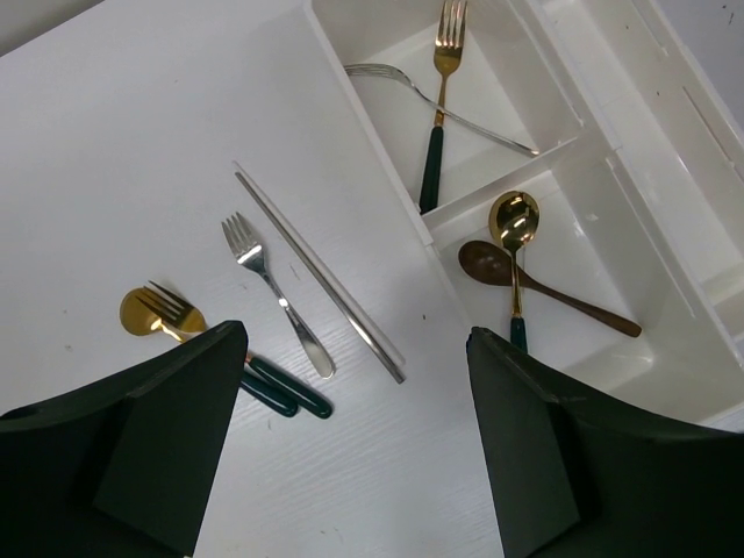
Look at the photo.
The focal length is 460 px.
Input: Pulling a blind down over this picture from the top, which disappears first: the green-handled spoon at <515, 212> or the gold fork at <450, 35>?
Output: the gold fork
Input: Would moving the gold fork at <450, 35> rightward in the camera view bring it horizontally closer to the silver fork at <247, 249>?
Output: no
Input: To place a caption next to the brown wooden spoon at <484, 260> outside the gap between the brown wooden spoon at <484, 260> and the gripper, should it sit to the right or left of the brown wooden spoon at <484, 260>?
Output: right
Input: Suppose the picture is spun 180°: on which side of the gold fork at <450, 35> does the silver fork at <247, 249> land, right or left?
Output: right
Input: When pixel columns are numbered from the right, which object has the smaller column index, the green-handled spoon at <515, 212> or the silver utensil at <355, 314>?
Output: the green-handled spoon
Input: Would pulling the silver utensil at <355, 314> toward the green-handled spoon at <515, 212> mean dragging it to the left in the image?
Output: no
